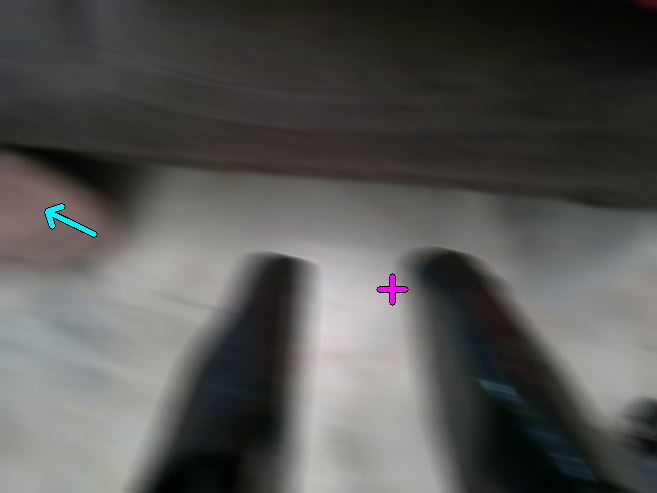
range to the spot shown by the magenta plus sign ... 26 inches
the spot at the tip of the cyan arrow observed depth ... 24 inches
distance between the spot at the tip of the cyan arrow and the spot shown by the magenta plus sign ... 21 inches
